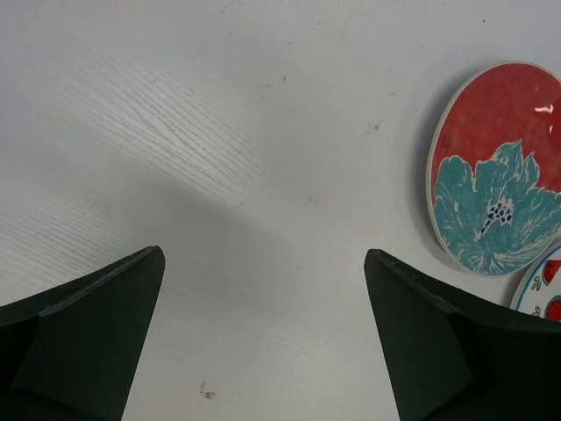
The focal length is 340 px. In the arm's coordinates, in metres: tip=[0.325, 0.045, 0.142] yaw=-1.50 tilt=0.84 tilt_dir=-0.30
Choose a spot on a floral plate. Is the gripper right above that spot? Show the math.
Floral plate: at (500, 167)
Spot straight below the gripper: (209, 220)
Gap right in the picture: about 0.302 m
Gap up in the picture: about 0.045 m
Picture right, in the arm's axes = (cos(yaw), sin(yaw)) = (cos(-1.50), sin(-1.50)) = (0.071, -0.997)
Picture up, in the arm's axes = (-sin(yaw), cos(yaw)) = (0.997, 0.071)
Move = gap right * picture right + gap up * picture up = 0.302 * (0.071, -0.997) + 0.045 * (0.997, 0.071) = (0.066, -0.298) m
Target = tip + move = (0.325, 0.045) + (0.066, -0.298) = (0.391, -0.253) m
Length of the move = sqrt(0.066^2 + (-0.298)^2) = 0.305 m
Lined up (within 0.02 m)? 0.305 >= 0.02, so no
